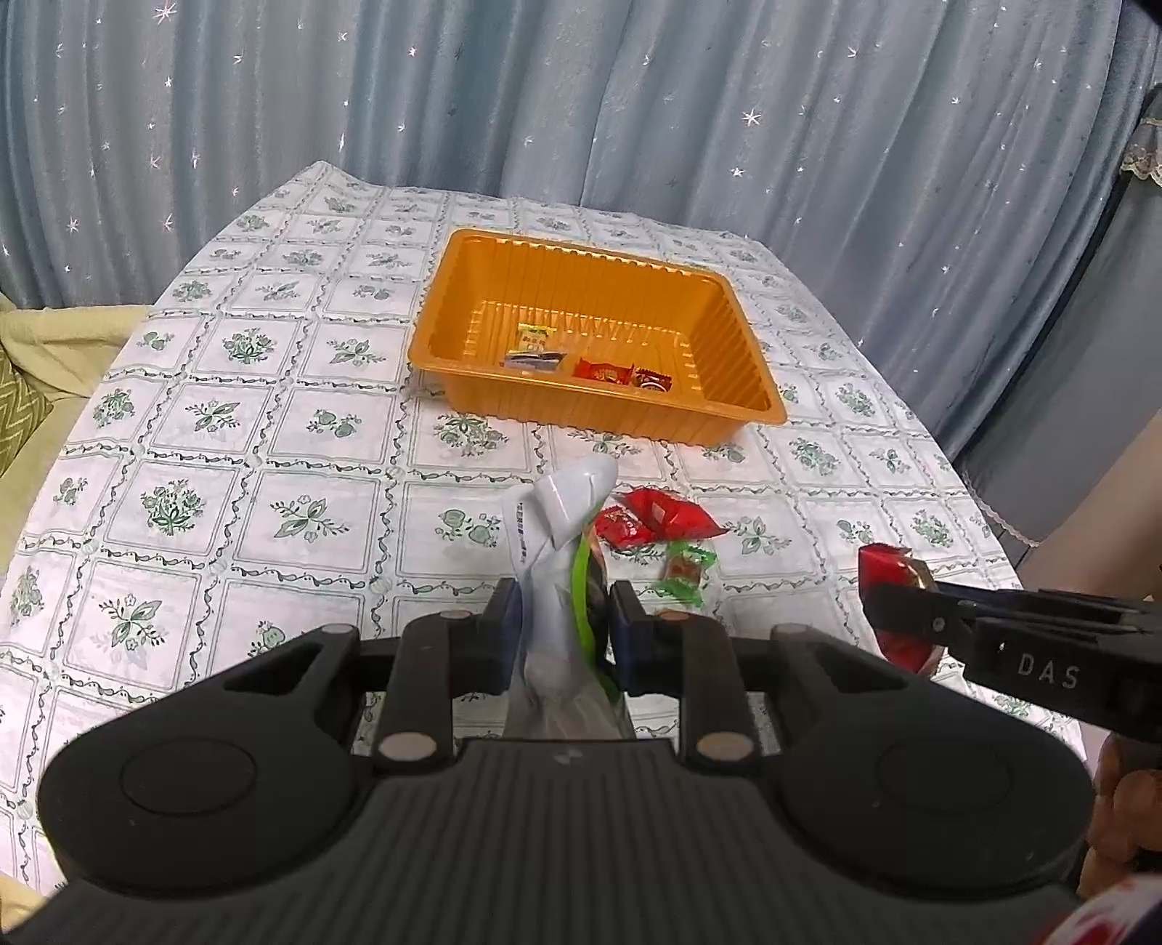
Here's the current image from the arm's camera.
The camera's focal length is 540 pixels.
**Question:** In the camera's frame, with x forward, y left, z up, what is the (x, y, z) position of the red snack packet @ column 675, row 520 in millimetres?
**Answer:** (326, -67, -37)

